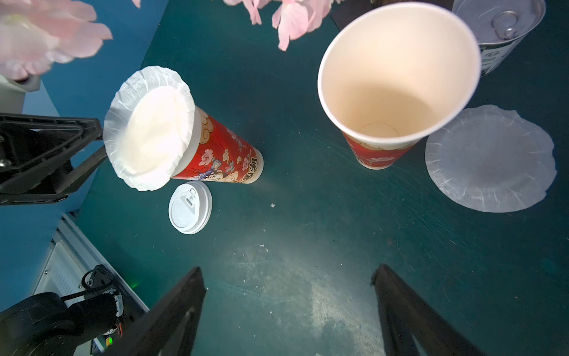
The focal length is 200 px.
### To push the cup toward the lid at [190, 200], which side of the cup does my hand go on, left or right, from the camera's view?
right

### Suppose the robot wants the lid to leave its view as fast as possible. Should it rotate the camera right or left?
right

### When rendering a z-buffer whose values increase with distance from the camera, which has the larger value, the lid or the cup?
the lid

### If the gripper always grabs whichever remaining object is closest to the camera, would it grab the cup earlier than the lid?
yes

